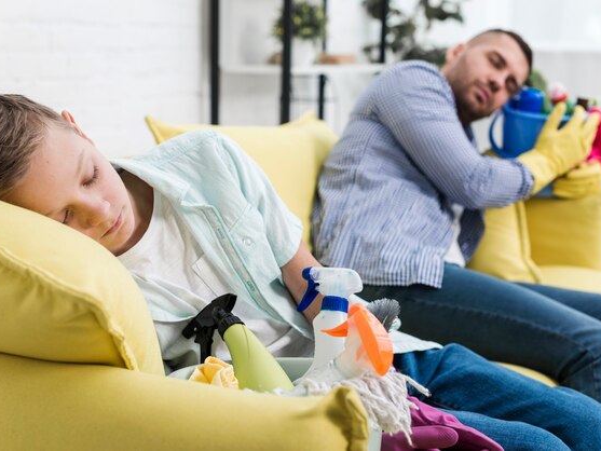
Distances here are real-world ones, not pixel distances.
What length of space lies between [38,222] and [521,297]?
1.09 m

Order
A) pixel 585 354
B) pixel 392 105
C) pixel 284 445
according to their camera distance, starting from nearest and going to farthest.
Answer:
pixel 284 445 < pixel 585 354 < pixel 392 105

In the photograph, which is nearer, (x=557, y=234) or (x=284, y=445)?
(x=284, y=445)

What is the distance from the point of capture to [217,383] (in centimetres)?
101

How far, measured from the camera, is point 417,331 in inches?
67.2

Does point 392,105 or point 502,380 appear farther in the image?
point 392,105

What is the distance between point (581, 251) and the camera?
7.77ft

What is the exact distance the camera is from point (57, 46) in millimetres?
2309

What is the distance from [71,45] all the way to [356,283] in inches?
63.8

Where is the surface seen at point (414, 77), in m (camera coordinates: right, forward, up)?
(0.28, 2.00, 0.36)

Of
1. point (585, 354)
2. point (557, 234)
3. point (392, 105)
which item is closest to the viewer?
point (585, 354)

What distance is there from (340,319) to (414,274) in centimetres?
73

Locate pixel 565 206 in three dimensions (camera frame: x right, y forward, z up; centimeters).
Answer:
(75, 236, 5)

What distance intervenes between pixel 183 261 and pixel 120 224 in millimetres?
143

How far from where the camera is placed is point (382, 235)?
5.88 ft

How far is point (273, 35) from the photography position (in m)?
3.26

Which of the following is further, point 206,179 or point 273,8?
point 273,8

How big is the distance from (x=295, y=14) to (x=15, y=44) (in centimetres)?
142

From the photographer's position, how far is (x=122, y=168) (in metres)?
1.30

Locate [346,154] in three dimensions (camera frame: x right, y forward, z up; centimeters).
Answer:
(11, 198, 17)

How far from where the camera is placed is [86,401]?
0.86 meters

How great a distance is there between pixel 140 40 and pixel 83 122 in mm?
418

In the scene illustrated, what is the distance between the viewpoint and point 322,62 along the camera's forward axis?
3650 mm
